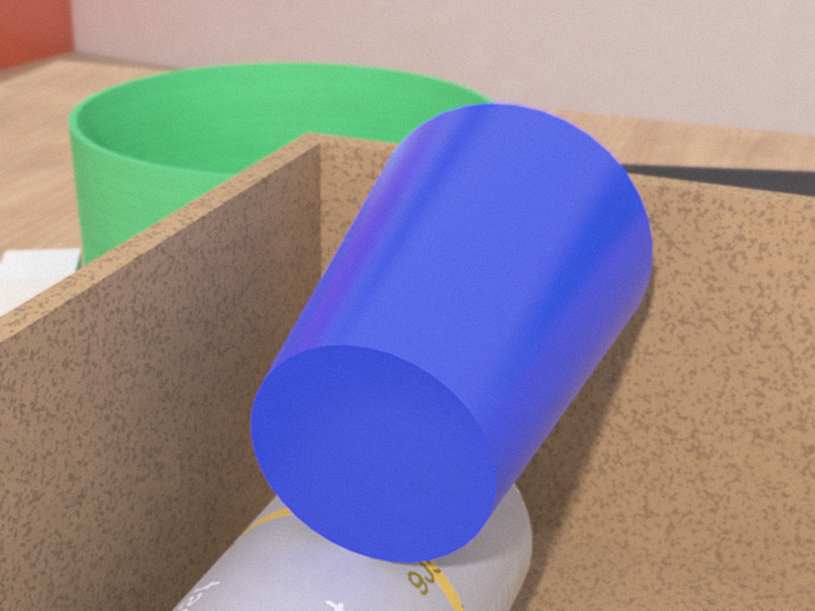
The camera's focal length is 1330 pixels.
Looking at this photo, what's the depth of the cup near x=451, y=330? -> About 27.0 cm from the camera.
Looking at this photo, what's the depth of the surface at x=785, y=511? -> About 38.8 cm from the camera.
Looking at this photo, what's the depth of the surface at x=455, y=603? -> About 30.1 cm from the camera.
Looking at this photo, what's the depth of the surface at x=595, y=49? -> About 375.5 cm from the camera.
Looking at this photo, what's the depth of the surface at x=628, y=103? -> About 376.2 cm from the camera.
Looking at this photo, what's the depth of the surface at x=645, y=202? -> About 36.9 cm from the camera.
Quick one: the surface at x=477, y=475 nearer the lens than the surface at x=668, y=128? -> Yes.
